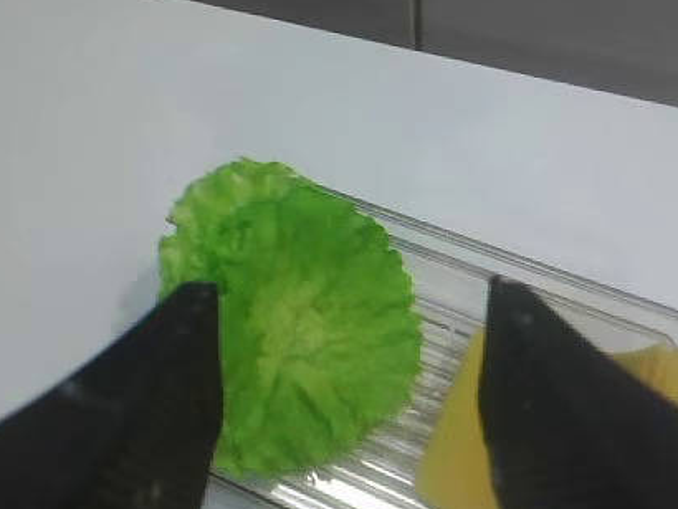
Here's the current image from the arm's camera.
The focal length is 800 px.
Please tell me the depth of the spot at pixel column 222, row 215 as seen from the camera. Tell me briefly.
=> Its depth is about 33.5 centimeters.
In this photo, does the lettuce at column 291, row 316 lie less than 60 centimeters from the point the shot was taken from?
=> yes
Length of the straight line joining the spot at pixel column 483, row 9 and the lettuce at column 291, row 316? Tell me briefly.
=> Estimated: 60.8 centimeters.
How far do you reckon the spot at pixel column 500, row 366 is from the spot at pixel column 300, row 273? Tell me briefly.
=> Somewhere around 25.1 centimeters.
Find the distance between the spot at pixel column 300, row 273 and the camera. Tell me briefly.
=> That's 35.6 centimeters.
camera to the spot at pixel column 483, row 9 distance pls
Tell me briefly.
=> Its depth is about 85.8 centimeters.
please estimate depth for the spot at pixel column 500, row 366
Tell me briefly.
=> 10.8 centimeters or so.
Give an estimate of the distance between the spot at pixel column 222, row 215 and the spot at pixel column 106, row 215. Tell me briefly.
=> Around 15.2 centimeters, point to point.
